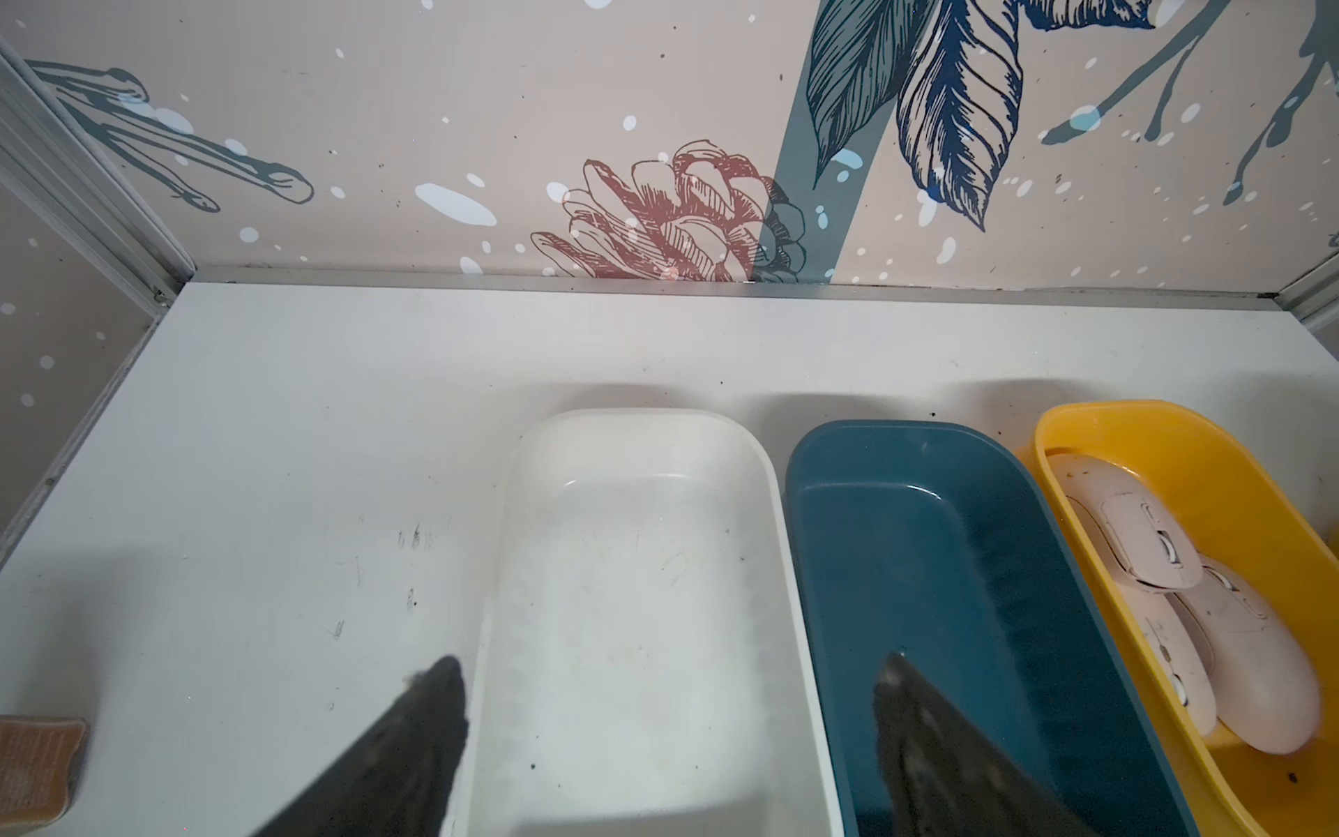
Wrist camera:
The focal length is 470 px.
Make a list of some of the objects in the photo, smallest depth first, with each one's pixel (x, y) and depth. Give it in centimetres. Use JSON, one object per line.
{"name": "white plastic tray", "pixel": [644, 669], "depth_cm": 28.1}
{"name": "pink computer mouse", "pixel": [1138, 542], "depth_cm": 30.1}
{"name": "dark blue plastic tray", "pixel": [932, 543], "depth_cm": 33.6}

